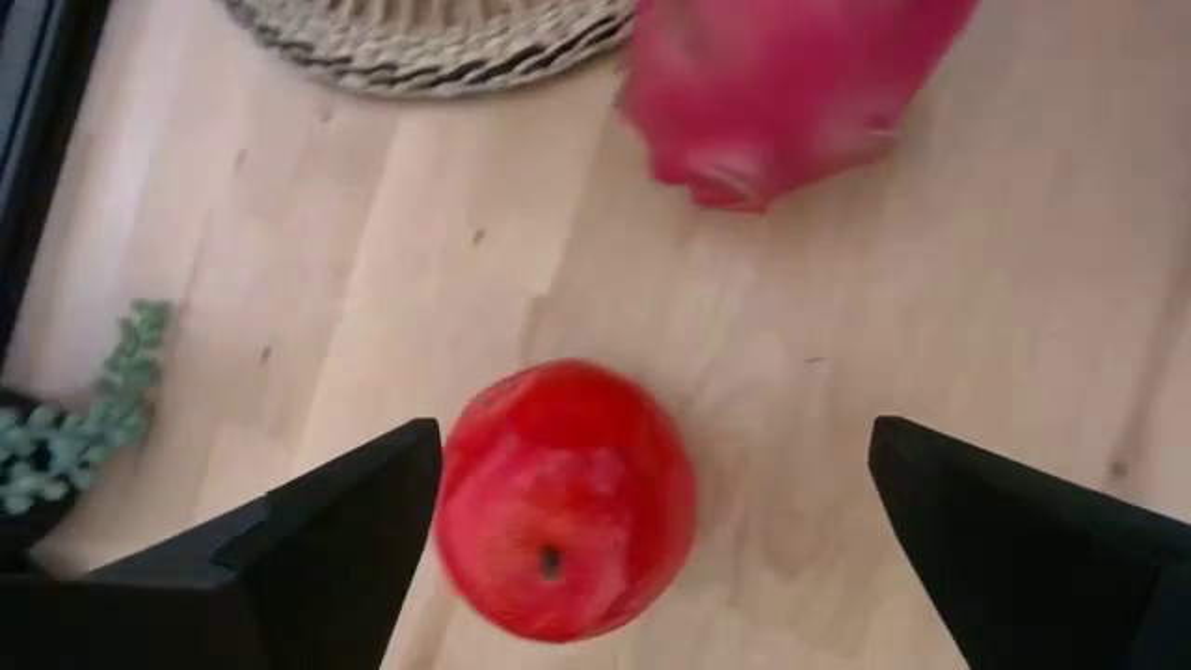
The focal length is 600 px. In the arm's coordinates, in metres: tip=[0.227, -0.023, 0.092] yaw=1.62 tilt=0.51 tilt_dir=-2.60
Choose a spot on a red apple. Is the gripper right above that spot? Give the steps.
Red apple: pixel (564, 497)
Going straight down, the gripper lands at: (709, 423)
Error right in the picture ≈ -0.031 m
Error up in the picture ≈ -0.018 m
Picture right, in the arm's axes = (cos(yaw), sin(yaw)) = (cos(1.62), sin(1.62)) = (-0.049, 0.999)
Picture up, in the arm's axes = (-sin(yaw), cos(yaw)) = (-0.999, -0.049)
Move = error right · picture right + error up · picture up = -0.031 · (-0.049, 0.999) + (-0.018) · (-0.999, -0.049) = (0.020, -0.030) m
Target = tip + move = (0.227, -0.023) + (0.020, -0.030) = (0.247, -0.053) m
Distance to move = √(0.020² + (-0.030)²) = 0.036 m
Lined up (within 0.02 m)? 0.036 ≥ 0.02, so no
